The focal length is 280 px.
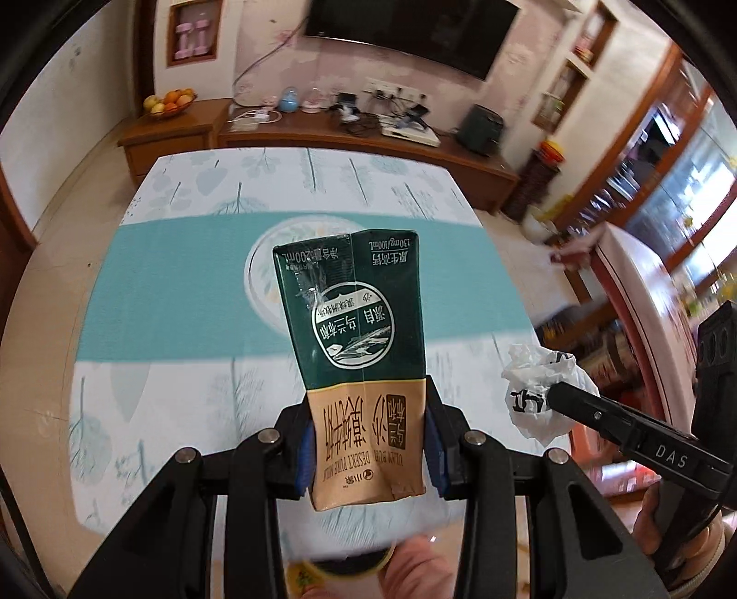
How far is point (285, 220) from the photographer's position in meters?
0.385

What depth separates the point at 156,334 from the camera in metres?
0.255

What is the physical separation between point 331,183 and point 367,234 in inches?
16.62

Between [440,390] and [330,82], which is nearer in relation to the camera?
[440,390]

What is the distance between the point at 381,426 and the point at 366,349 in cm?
2.8

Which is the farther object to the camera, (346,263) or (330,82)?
(330,82)

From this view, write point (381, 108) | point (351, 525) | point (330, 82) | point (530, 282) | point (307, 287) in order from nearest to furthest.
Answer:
point (307, 287)
point (351, 525)
point (330, 82)
point (381, 108)
point (530, 282)

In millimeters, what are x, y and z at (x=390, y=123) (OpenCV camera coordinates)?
(128, -1024, 1287)

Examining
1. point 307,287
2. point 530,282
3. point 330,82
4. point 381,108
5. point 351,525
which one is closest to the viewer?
point 307,287

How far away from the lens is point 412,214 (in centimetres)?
46.3

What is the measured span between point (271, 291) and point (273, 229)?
0.106 meters

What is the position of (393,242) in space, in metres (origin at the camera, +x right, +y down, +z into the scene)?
(0.009, -0.023, 0.092)

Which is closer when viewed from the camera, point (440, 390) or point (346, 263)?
point (346, 263)

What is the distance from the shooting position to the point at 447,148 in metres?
1.406

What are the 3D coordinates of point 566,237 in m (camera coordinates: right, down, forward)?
(1.595, -0.599, 1.805)

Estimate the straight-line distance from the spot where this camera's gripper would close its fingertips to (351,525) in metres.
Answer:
0.188

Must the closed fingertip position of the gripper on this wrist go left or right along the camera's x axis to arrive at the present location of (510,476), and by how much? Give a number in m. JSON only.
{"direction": "right", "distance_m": 0.037}

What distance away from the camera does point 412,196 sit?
496mm

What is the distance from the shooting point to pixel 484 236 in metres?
0.492

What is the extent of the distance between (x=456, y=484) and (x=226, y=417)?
0.803 feet

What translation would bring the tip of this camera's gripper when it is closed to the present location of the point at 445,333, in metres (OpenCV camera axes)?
(0.101, -0.008, 0.223)

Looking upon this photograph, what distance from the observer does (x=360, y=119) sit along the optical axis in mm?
1274

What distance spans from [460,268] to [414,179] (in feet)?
0.783

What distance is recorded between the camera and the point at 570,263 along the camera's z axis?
860mm

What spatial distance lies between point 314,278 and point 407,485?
0.267ft

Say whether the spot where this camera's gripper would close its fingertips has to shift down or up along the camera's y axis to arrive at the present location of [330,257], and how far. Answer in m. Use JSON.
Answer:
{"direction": "up", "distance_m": 0.053}

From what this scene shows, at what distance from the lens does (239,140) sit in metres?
1.053
